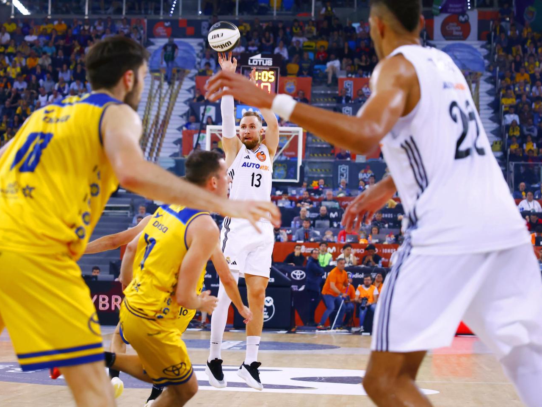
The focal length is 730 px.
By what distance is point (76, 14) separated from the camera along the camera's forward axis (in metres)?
30.3

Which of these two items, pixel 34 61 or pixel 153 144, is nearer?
pixel 153 144

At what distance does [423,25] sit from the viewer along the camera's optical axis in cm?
367

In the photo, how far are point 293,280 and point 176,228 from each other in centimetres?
1058

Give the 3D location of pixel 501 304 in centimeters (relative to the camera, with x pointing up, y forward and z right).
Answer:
(-43, 310, 97)

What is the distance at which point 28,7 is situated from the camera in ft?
99.9

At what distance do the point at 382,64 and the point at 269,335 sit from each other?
10660 mm

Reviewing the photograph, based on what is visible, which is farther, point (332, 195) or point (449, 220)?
point (332, 195)

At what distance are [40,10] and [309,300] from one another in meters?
21.2

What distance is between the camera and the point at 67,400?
235 inches

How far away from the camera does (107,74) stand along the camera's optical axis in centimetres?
317

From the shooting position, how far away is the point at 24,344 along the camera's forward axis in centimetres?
278

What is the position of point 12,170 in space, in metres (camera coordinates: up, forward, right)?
(0.14, 2.95, -1.07)

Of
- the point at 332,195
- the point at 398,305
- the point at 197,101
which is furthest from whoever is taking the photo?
the point at 197,101

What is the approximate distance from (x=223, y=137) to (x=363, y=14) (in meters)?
23.8

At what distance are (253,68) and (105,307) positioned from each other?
6.26 m

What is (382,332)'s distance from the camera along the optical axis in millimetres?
3037

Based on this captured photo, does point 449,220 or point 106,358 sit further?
point 106,358

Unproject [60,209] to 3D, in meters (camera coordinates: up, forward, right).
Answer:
(-0.02, 2.89, -0.85)

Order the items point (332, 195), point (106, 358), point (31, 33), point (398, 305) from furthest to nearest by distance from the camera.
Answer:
point (31, 33), point (332, 195), point (106, 358), point (398, 305)

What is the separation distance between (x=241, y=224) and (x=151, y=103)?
19.0 metres

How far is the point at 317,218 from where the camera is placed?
60.5ft

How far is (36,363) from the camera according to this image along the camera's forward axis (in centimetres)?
278
